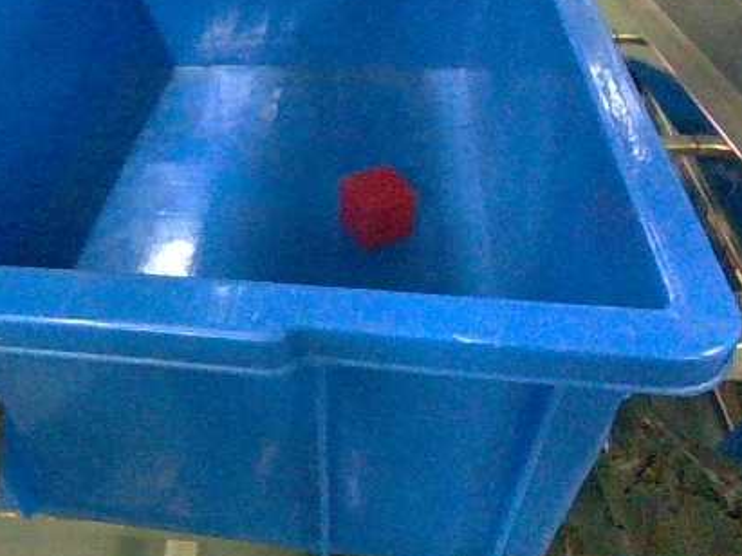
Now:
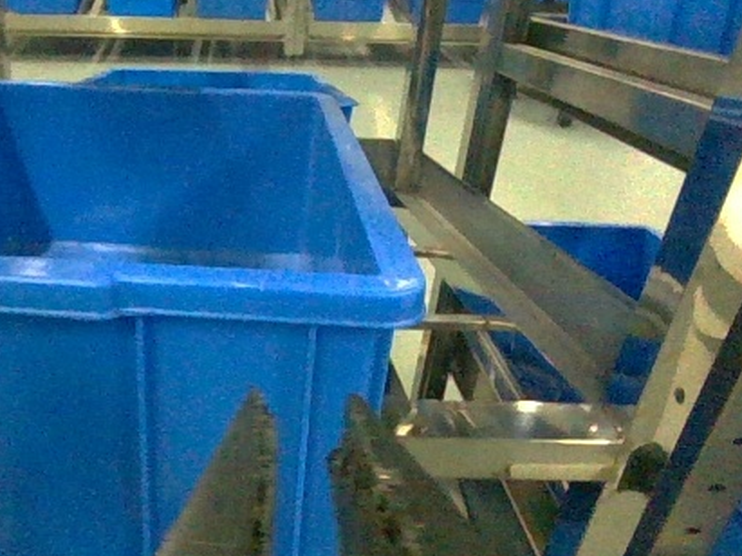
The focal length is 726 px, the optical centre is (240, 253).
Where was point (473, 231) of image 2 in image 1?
[683, 13]
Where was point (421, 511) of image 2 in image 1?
on the gripper
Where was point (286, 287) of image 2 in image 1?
[530, 343]
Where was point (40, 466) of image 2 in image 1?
[204, 466]
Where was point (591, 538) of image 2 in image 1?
out of view
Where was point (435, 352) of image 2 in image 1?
hidden
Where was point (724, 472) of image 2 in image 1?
out of view
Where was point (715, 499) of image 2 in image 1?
out of view
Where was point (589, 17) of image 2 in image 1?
out of view
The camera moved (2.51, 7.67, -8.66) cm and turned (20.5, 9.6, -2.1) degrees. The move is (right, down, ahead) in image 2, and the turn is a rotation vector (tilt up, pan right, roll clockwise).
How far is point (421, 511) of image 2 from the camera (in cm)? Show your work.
In image 1: it moves with the camera, so can't triangulate
Estimated depth: about 7.3 cm
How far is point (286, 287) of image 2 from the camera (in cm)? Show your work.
In image 1: (530, 343)
Lens distortion: small
Corrected for the turn = (530, 343) rotated by (-20.5, -9.6, 2.1) degrees = (412, 629)
Parallax in y = 629 - 287 = 342 px
Pixels from centre = 629 - 253 = 376 px
Depth = (focal length * move down - pixels from centre * move ahead) / parallax = (726 * 7.67 - 376 * (-8.66)) / 342 = (5568.42 - (-3256.16)) / 342 = 8824.58 / 342 = 25.8 cm
